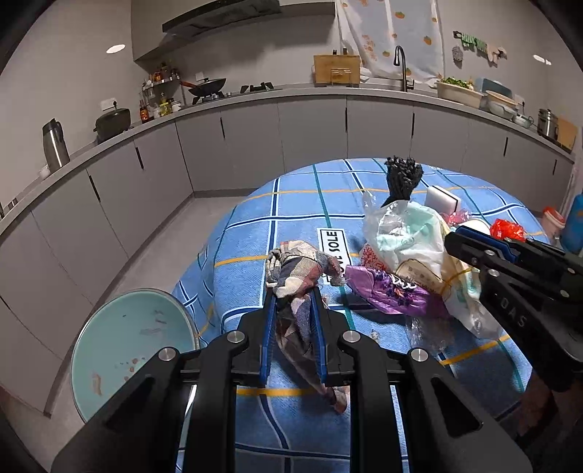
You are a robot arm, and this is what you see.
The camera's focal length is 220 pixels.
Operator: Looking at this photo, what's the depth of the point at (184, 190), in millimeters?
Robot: 1663 mm or so.
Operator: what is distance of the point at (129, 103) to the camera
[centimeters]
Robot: Maybe 134.8 cm.
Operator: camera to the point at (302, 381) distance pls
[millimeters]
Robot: Somewhere near 147 mm.
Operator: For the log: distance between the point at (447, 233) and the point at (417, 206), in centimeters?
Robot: Looks like 3.7 cm.
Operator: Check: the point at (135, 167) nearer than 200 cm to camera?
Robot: yes
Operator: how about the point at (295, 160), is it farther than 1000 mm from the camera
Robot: yes
